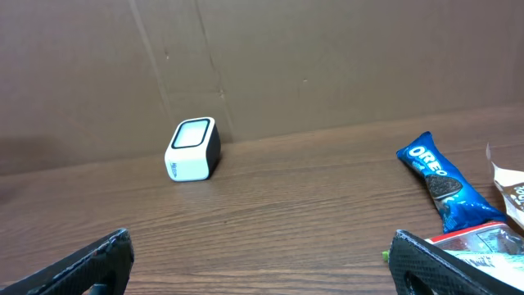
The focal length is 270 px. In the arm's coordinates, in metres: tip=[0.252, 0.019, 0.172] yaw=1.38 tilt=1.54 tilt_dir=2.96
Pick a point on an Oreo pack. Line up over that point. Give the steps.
Oreo pack: pixel (442, 184)
Spot straight below the gripper: below the image
Error right in the image ≈ 0.196 m
Error up in the image ≈ 0.200 m
Image right, in the arm's axes = (cos(yaw), sin(yaw)) = (cos(1.38), sin(1.38)) = (0.190, 0.982)
Image up, in the arm's axes = (-sin(yaw), cos(yaw)) = (-0.982, 0.190)
Move = error right × image right + error up × image up = 0.196 × (0.190, 0.982) + 0.200 × (-0.982, 0.190) = (-0.159, 0.230) m
Target = tip + move = (0.252, 0.019) + (-0.159, 0.230) = (0.093, 0.249) m
Distance to move = √((-0.159)² + 0.230²) = 0.280 m
Lined up already (within 0.02 m)? 0.280 ≥ 0.02, so no
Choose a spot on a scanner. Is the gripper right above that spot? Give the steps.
Scanner: pixel (193, 150)
Spot straight below the gripper: below the image
Error right in the image ≈ -0.162 m
Error up in the image ≈ 0.392 m
Image right, in the arm's axes = (cos(yaw), sin(yaw)) = (cos(1.38), sin(1.38)) = (0.190, 0.982)
Image up, in the arm's axes = (-sin(yaw), cos(yaw)) = (-0.982, 0.190)
Move = error right × image right + error up × image up = -0.162 × (0.190, 0.982) + 0.392 × (-0.982, 0.190) = (-0.416, -0.085) m
Target = tip + move = (0.252, 0.019) + (-0.416, -0.085) = (-0.164, -0.066) m
Distance to move = √((-0.416)² + (-0.085)²) = 0.425 m
Lined up (within 0.02 m)? 0.425 ≥ 0.02, so no
